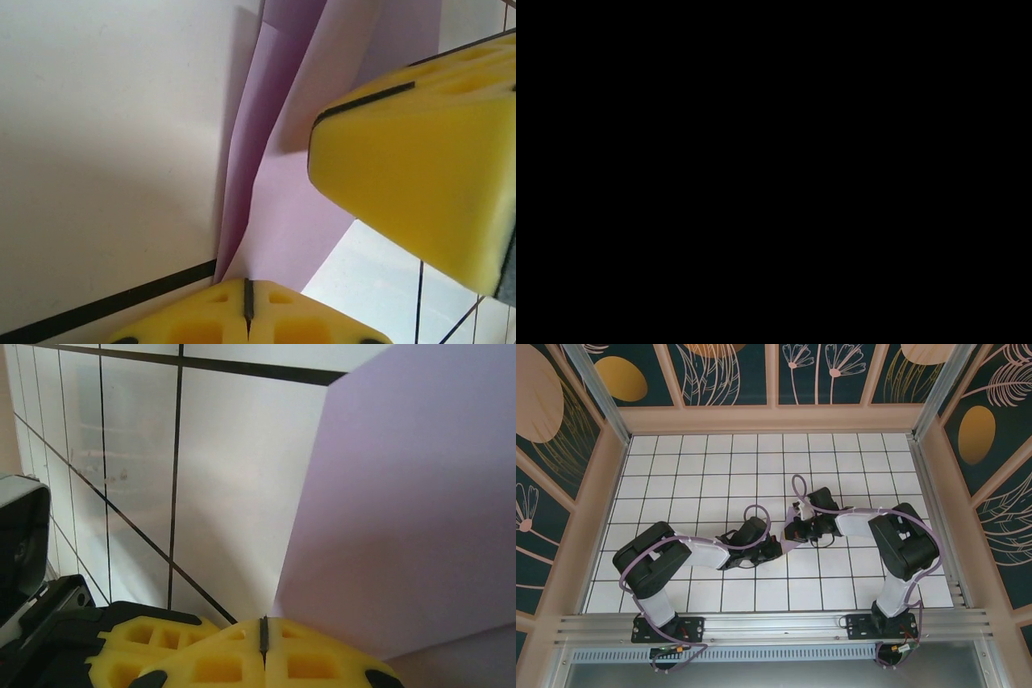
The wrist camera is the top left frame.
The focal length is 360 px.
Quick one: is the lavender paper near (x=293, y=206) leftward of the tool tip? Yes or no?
no
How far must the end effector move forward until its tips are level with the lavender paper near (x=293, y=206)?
0.8 in
